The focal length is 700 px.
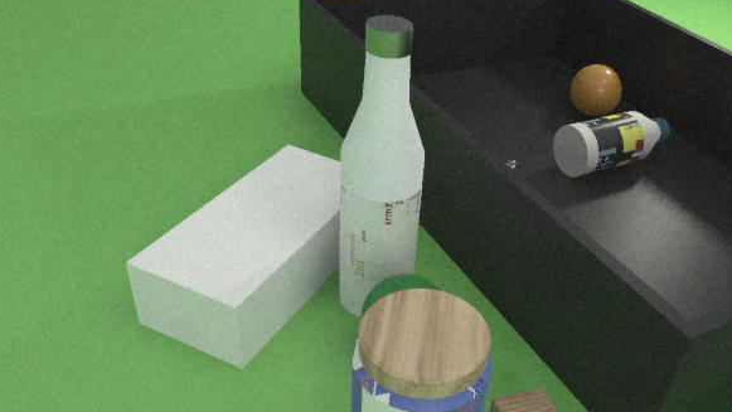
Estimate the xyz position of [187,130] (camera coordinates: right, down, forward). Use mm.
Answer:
(-194, -82, 798)

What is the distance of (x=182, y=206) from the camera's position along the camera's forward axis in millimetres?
680

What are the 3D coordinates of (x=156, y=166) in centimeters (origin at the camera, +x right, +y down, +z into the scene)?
(-20.8, -3.8, 73.4)

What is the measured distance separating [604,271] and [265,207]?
0.275 m

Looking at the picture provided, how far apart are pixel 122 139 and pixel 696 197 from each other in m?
0.615

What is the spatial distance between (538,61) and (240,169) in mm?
494

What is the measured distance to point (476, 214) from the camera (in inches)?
22.35

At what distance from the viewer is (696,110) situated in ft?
2.640

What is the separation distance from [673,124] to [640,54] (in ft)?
0.327

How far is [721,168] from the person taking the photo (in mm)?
774

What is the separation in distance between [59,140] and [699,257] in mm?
656

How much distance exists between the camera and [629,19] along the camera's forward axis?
2.864ft

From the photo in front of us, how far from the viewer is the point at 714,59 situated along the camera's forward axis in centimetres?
76.7

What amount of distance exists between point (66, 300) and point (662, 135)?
24.43 inches

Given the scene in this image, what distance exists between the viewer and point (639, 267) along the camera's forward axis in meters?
0.618

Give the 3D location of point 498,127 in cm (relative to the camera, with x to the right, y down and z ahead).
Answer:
(15.9, -9.4, 83.0)

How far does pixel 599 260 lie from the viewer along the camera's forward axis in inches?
17.30

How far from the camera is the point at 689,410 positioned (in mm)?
441
